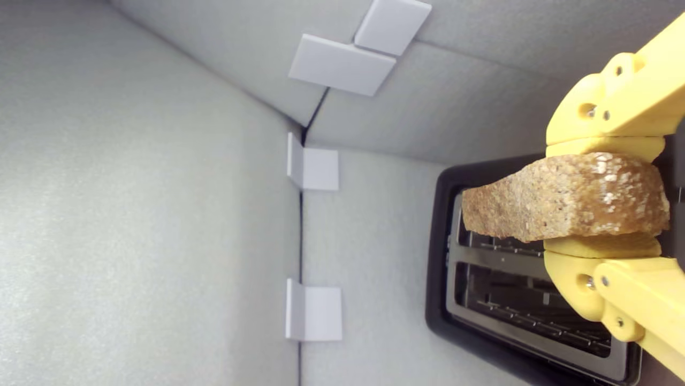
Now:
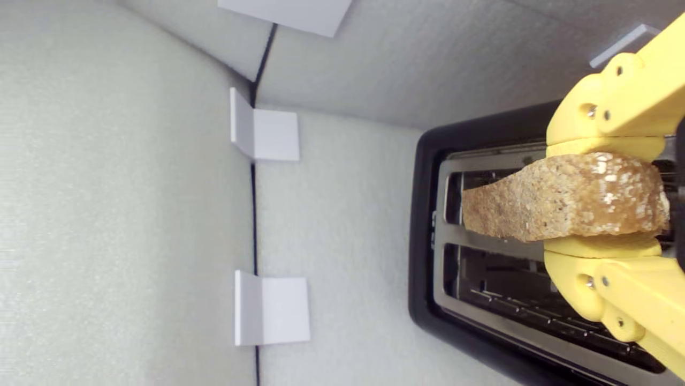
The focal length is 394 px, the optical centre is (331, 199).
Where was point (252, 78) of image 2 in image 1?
[305, 125]
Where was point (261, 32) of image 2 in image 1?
[317, 93]
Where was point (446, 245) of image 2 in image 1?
[458, 263]
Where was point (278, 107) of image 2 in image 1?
[322, 146]
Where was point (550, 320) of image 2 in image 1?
[535, 323]
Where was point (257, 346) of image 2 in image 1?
[299, 342]
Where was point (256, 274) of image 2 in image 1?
[301, 283]
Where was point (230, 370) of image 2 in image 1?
[283, 355]
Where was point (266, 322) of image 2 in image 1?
[309, 321]
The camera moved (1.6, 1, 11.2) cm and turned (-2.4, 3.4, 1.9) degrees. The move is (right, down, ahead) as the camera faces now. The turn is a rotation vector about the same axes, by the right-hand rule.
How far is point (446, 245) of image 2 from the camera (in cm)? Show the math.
In image 1: (458, 263)
Lens distortion: small
Without the rotation = (458, 263) rotated by (2.4, -3.4, -1.9) degrees = (434, 241)
Shift in x = 434 − 446 = -12 px
Pixels from centre = 434 − 331 = 103 px
Depth = (focal length × move right − pixels from centre × move ahead) ÷ shift = (394 × 1.6 − 103 × 11.2) ÷ (-12) = (630.4 − 1153.6) ÷ (-12) = -523.2 ÷ (-12) = 43.6 cm
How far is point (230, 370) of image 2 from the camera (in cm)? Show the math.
In image 1: (283, 355)
Lens distortion: small
Without the rotation = (283, 355) rotated by (2.4, -3.4, -1.9) degrees = (265, 339)
Shift in x = 265 − 230 = 35 px
Pixels from centre = 265 − 331 = -66 px
Depth = (focal length × move right − pixels from centre × move ahead) ÷ shift = (394 × 1.6 − (-66) × 11.2) ÷ 35 = (630.4 − (-739.2)) ÷ 35 = 1369.6 ÷ 35 = 39.1 cm
